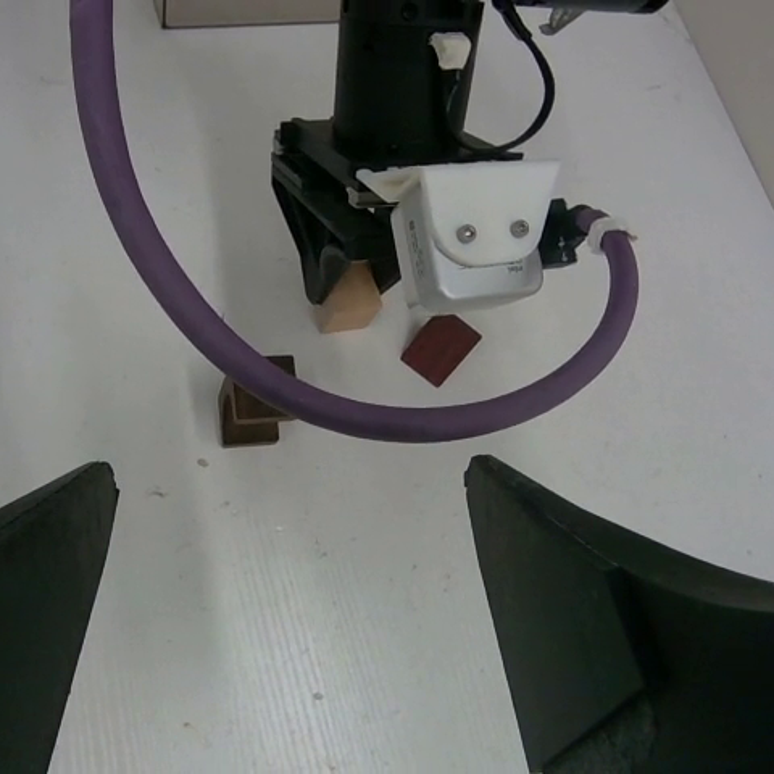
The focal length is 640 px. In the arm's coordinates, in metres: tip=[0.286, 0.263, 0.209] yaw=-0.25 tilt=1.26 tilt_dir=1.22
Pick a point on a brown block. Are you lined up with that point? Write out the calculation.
Brown block: at (250, 420)
Where the gripper would land if lowered vertically: (201, 561)
Offset right in the image ≈ 0.013 m
Offset up in the image ≈ 0.057 m
Image right, in the arm's axes = (cos(yaw), sin(yaw)) = (cos(-0.25), sin(-0.25)) = (0.969, -0.247)
Image up, in the arm's axes = (-sin(yaw), cos(yaw)) = (0.247, 0.969)
Move = offset right × image right + offset up × image up = 0.013 × (0.969, -0.247) + 0.057 × (0.247, 0.969) = (0.027, 0.052) m
Goal = tip + move = (0.286, 0.263) + (0.027, 0.052) = (0.313, 0.315) m
Length of the move = √(0.027² + 0.052²) = 0.059 m
Lined up (within 0.02 m)? 0.059 ≥ 0.02, so no
